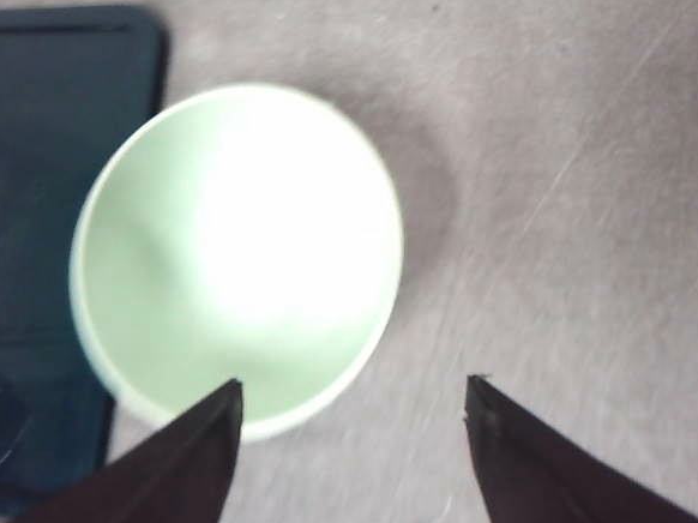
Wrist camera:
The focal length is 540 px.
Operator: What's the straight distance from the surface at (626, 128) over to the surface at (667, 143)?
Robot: 1.8 centimetres
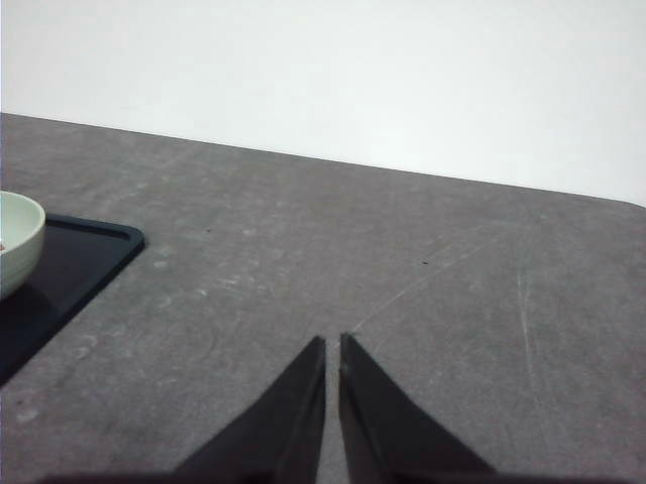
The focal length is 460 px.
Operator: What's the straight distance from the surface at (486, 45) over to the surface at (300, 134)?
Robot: 29.1 centimetres
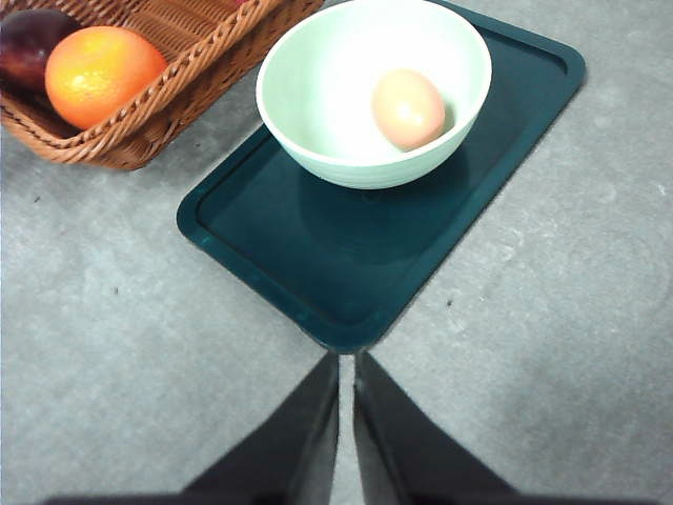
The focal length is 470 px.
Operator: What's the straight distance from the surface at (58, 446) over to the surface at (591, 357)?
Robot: 28.6 centimetres
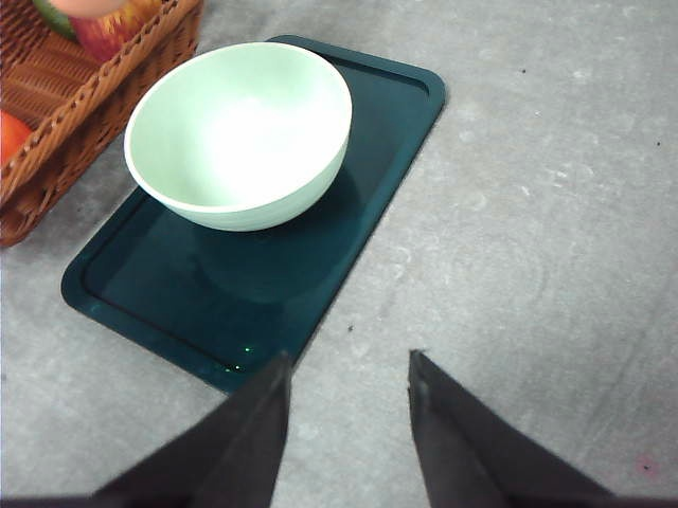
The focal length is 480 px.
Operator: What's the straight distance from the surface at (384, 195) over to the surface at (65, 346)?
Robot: 21.5 centimetres
